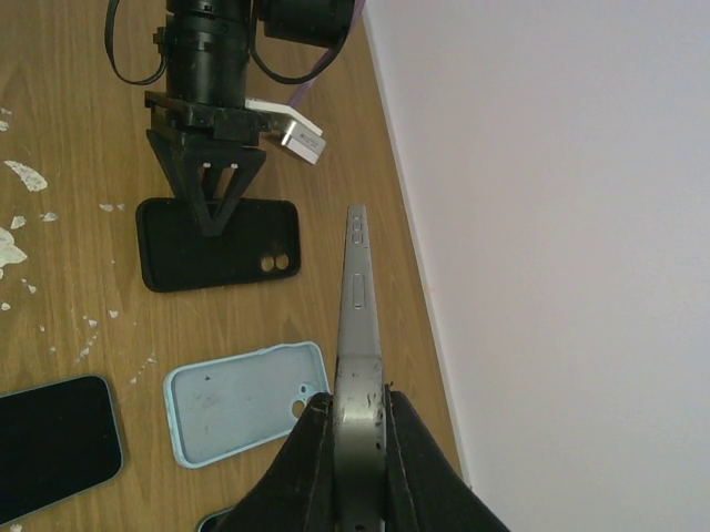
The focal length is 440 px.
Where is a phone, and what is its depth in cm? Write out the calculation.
Position in the image: (60, 442)
Opposite edges: (37, 386), (64, 497)
Apparent size = sqrt((64 - 37)**2 + (497 - 386)**2) = 114 px
Real size ~ 7.0 cm
Depth = focal length * real size / apparent size = 440 * 7.0 / 114 = 27.0 cm
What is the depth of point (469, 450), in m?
0.57
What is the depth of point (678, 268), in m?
0.41
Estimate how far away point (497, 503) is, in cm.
54.2
